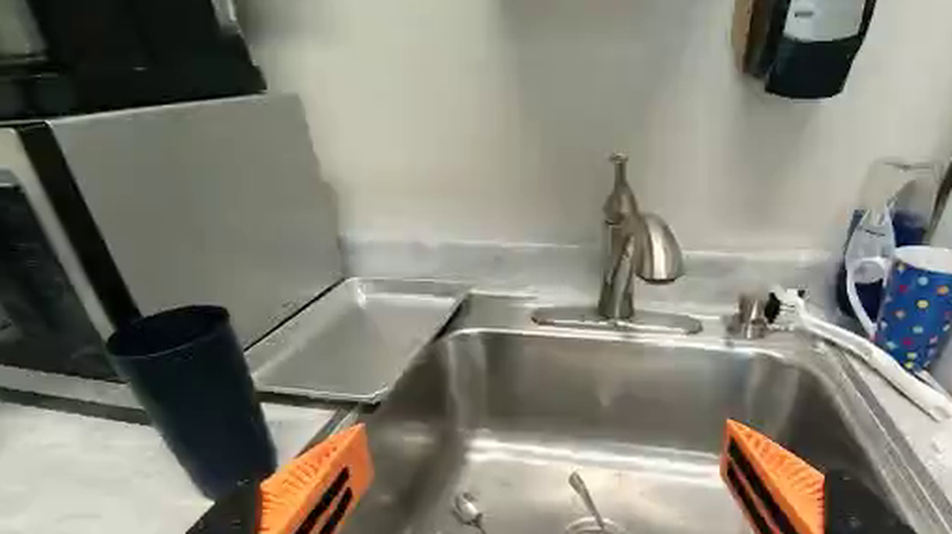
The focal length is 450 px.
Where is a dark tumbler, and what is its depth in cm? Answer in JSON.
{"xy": [180, 360], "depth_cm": 34.8}
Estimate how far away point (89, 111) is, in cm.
41.6
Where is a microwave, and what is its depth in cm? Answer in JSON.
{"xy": [77, 225], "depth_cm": 39.1}
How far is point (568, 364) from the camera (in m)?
0.693
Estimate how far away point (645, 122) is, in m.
0.660
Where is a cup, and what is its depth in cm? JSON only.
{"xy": [930, 281], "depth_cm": 51.4}
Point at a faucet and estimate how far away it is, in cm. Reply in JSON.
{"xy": [643, 250], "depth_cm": 45.1}
